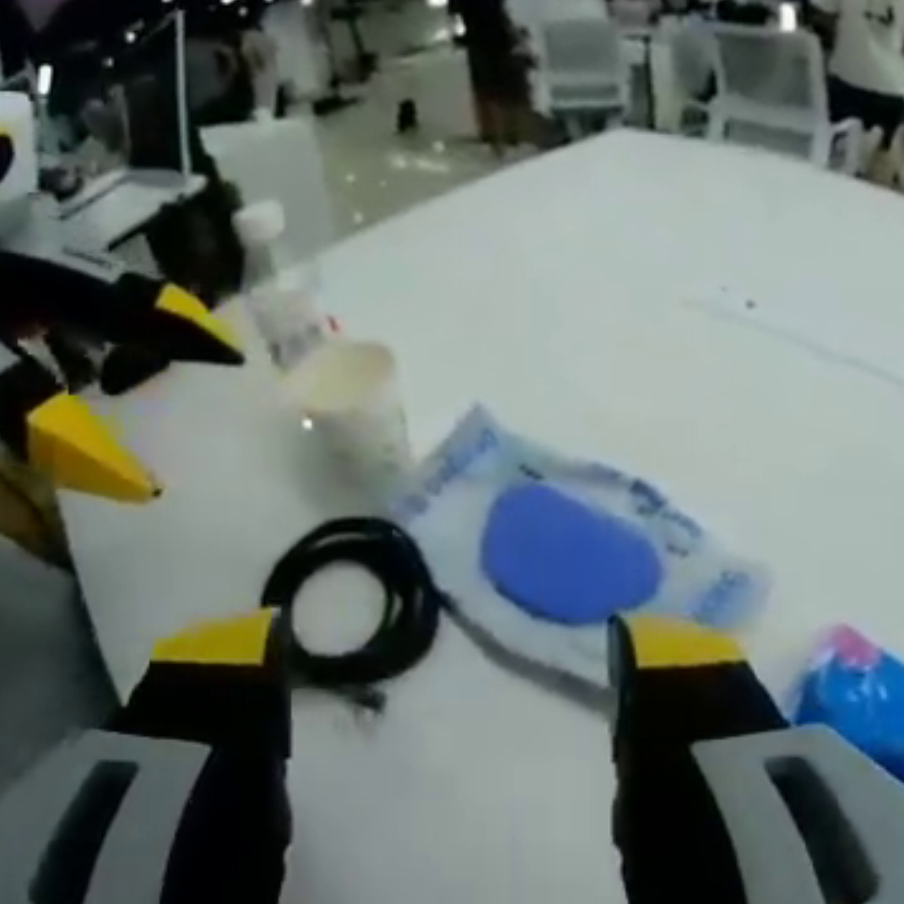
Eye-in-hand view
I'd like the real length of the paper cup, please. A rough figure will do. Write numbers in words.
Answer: ninety-five millimetres
